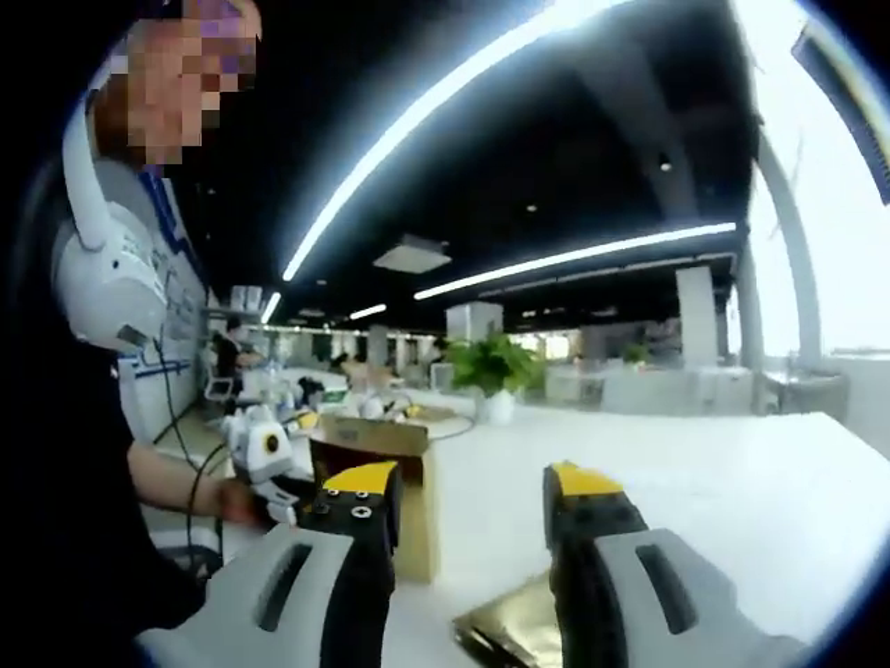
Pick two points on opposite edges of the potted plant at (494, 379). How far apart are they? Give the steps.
True size ≈ 28.7 cm
Edge pixels: (455, 388), (536, 371)
Size in pixels = √((536 - 455)² + (388 - 371)²) = 83 px
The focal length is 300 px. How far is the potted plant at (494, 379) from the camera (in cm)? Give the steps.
Depth = focal length · true size / size in pixels = 300 · 28.7 / 83 = 103.7 cm
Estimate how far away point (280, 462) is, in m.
0.290
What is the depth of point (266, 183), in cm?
243.0
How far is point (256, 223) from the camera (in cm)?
315.6
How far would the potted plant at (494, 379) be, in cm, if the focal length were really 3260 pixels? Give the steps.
Depth = focal length · true size / size in pixels = 3260 · 28.7 / 83 = 1127.3 cm
